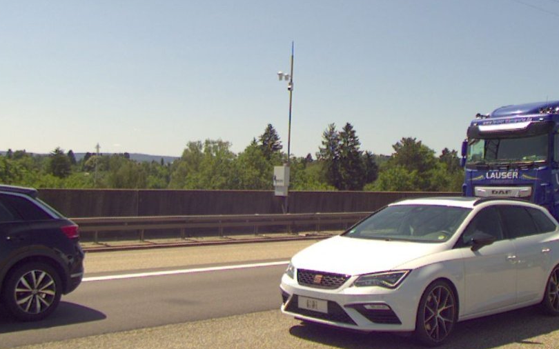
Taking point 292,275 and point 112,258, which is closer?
point 292,275

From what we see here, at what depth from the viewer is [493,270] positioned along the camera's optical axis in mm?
7406

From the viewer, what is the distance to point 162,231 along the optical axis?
62.6ft

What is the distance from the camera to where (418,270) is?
659 cm

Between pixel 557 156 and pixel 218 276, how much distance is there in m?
9.83

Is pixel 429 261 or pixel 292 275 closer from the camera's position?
pixel 429 261

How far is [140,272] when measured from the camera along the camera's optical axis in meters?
12.3

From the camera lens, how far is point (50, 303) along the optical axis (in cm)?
767

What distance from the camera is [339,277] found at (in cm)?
685

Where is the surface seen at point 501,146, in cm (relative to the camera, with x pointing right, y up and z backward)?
(614, 74, -1935)

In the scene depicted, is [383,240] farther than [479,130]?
No

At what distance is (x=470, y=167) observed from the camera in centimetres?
1859

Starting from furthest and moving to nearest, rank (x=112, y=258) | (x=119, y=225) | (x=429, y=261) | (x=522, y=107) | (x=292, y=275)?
(x=522, y=107) > (x=119, y=225) > (x=112, y=258) > (x=292, y=275) > (x=429, y=261)

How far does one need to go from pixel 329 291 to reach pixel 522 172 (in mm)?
12156

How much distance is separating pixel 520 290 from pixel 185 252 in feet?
31.0

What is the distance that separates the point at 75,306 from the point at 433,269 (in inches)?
177

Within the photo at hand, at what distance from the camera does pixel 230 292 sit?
9861 millimetres

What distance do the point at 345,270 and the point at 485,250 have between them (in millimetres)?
1682

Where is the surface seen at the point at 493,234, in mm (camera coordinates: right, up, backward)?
(2438, -656, -7940)

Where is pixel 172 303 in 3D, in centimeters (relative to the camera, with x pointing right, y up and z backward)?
(-141, -162, -884)

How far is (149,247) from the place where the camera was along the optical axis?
16814mm

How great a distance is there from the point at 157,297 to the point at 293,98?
1356 cm

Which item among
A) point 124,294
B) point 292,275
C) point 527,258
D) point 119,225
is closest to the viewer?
point 292,275
